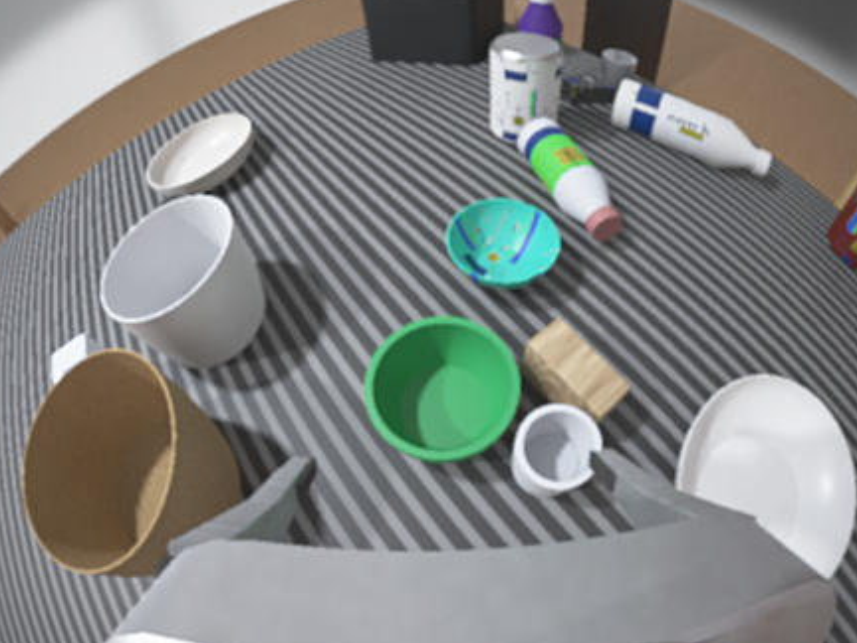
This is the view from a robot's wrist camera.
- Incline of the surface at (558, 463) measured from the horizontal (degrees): 0
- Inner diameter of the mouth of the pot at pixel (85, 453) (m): 0.139
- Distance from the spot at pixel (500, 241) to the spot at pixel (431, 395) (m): 0.148
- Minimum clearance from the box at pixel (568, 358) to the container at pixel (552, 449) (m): 0.007
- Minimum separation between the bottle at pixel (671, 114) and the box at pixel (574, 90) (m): 0.023
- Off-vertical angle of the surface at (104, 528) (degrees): 11
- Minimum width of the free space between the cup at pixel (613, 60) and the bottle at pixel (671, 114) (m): 0.053
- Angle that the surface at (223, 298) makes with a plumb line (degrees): 3
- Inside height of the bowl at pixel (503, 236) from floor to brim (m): 0.034
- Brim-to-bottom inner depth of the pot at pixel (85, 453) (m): 0.092
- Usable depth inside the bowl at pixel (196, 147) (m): 0.032
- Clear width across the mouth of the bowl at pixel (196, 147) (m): 0.142
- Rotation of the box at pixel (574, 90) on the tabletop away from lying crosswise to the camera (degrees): 7
